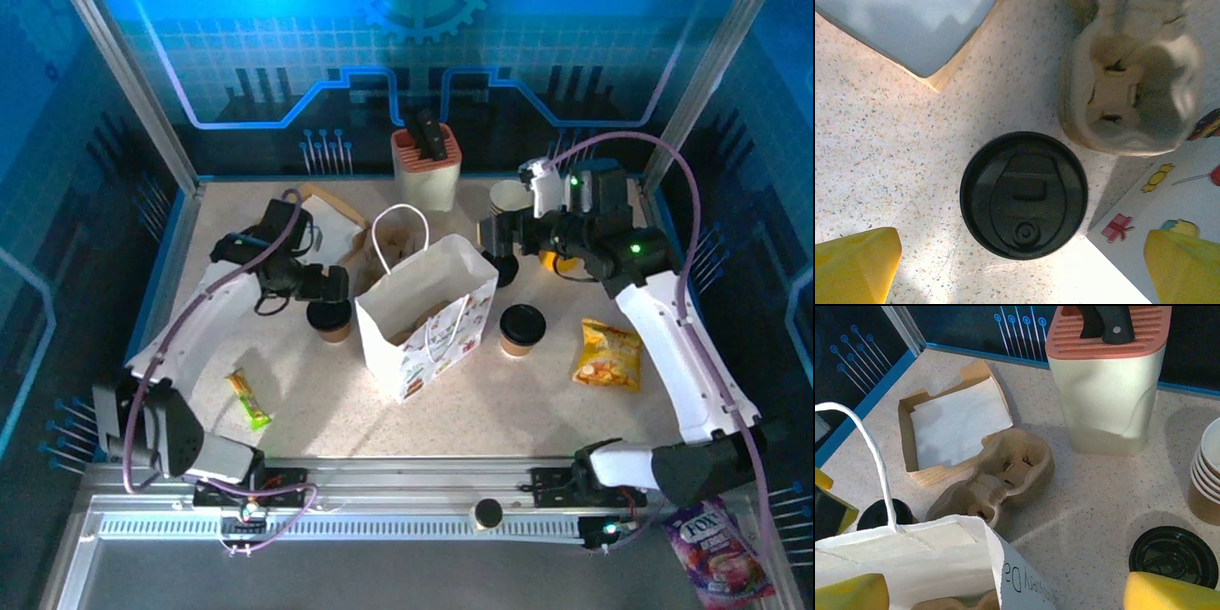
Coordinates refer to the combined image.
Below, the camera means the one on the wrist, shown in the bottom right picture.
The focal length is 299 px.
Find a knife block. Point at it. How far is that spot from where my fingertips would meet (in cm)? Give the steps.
Where the fingertips would meet: pixel (1005, 588), depth ≈ 9.3 cm
Knife block: pixel (1106, 376), depth ≈ 33.7 cm
Ahead = object depth - fingertip depth = 33.7 - 9.3 = 24.4 cm
Right of the fingertips ≈ 11.9 cm
Down from the fingertips ≈ -15.0 cm
Straight-line distance = √(ahead² + right² + down²) = √(24.4² + 11.9² + (-15.0)²) = 31.0 cm
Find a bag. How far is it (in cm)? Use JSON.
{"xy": [908, 558], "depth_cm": 26.1}
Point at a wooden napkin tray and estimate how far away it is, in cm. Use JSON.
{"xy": [954, 421], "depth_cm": 62.1}
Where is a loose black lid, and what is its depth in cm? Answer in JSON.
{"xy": [1173, 555], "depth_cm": 35.7}
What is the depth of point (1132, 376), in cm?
32.9
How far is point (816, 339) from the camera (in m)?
0.673
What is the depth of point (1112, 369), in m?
0.326
